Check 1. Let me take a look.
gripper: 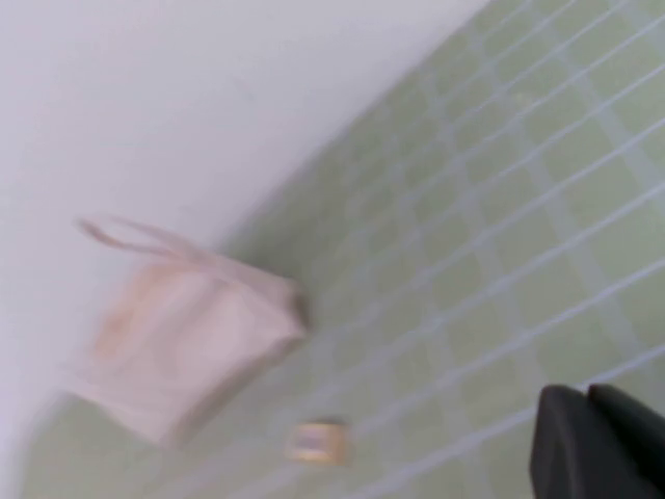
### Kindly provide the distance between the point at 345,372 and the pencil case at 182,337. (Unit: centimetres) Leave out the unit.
13.3

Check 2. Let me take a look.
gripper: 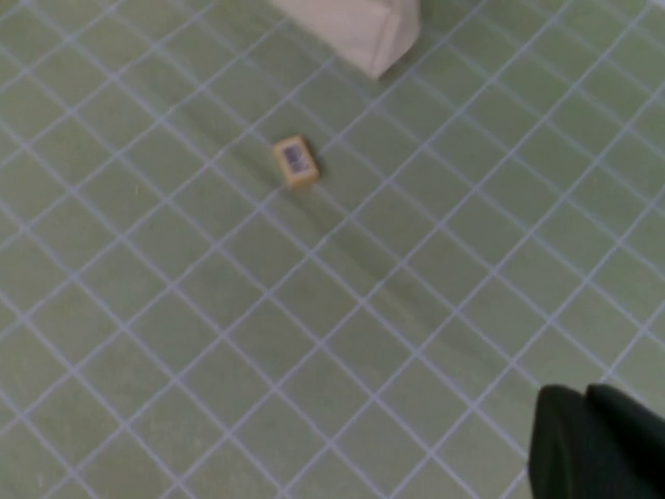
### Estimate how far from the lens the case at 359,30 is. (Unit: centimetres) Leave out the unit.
44.7

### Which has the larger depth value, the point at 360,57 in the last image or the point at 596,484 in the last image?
point at 360,57 in the last image

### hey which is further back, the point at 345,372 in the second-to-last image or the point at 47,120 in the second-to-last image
point at 47,120 in the second-to-last image

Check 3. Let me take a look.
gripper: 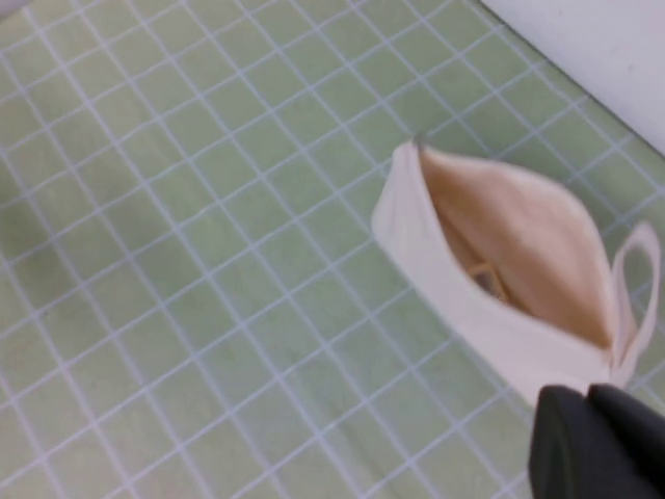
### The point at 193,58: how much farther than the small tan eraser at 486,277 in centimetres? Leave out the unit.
12.3

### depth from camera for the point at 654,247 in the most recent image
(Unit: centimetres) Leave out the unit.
49.0

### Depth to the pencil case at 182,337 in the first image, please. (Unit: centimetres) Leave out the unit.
48.2

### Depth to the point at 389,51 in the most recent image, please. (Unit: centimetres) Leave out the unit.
57.9

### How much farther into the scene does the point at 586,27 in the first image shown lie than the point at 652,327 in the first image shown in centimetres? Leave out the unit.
14.3

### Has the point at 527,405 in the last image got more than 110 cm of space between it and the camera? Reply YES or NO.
NO

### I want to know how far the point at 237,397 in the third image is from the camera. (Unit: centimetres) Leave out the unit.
45.9

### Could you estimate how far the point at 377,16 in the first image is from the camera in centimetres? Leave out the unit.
54.9

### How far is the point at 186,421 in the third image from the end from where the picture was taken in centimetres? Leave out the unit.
53.3

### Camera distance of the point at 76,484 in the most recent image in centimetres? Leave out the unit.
44.0

